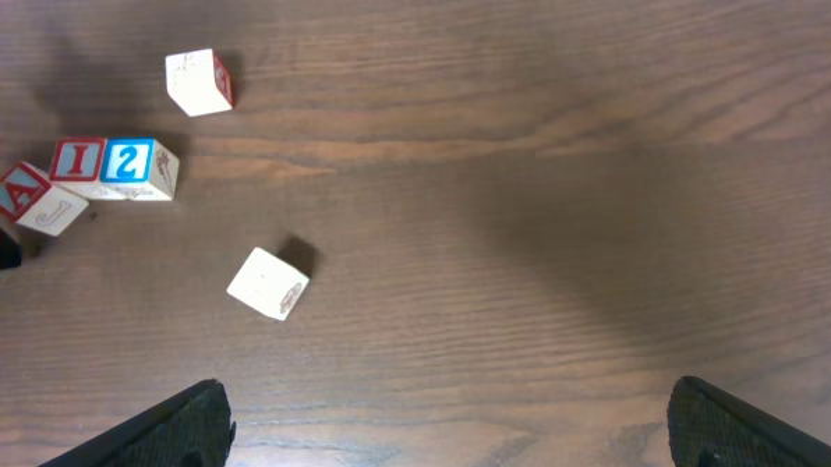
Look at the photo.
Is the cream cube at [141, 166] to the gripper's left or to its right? left
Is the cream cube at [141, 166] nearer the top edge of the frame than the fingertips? yes
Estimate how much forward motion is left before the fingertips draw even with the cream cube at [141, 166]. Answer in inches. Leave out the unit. 7.8
